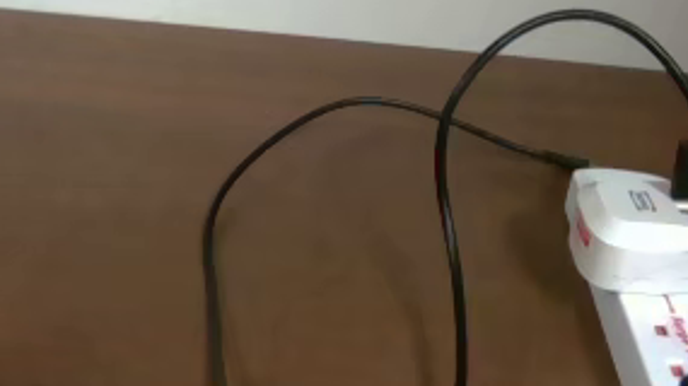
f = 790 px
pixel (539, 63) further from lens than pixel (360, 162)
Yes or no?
yes
